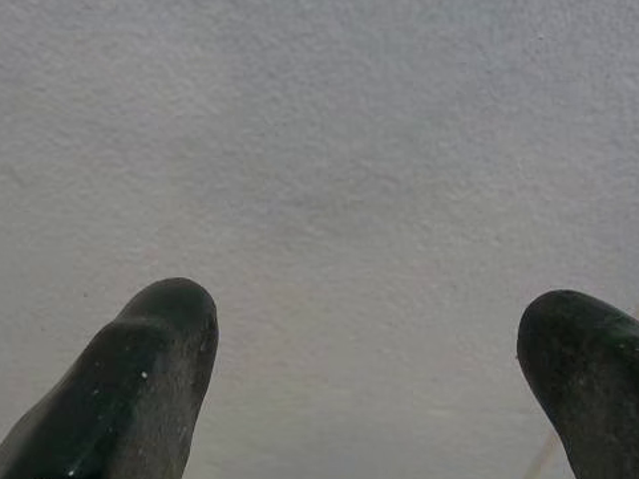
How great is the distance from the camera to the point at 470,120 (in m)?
0.18

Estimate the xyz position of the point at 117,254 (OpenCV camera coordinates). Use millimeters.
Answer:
(-80, 6, 216)

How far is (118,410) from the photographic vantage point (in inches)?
2.42

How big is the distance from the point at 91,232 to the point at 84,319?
4.5 cm

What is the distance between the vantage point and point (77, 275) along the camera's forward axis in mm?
221

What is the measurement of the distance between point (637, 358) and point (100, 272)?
200 millimetres

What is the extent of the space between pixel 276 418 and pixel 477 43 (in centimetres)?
19.1

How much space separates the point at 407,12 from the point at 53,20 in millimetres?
110

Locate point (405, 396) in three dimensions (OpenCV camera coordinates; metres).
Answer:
(0.042, 0.076, 0.256)

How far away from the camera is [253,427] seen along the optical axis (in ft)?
0.88

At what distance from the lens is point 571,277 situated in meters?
0.22

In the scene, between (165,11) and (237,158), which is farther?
(237,158)

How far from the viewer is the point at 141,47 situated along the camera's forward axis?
0.573ft

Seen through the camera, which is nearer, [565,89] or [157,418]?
[157,418]

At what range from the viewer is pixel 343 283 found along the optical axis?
22.2 cm

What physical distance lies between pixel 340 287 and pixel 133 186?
3.53 inches

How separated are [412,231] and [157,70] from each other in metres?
0.11

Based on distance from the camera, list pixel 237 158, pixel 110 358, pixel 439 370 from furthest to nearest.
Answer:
pixel 439 370, pixel 237 158, pixel 110 358

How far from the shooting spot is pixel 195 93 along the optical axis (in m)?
0.18

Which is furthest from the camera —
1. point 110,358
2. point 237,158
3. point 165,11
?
point 237,158

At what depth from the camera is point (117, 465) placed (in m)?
0.06

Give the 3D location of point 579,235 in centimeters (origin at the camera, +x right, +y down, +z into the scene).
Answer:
(10.2, -0.2, 20.9)

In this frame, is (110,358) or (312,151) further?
(312,151)
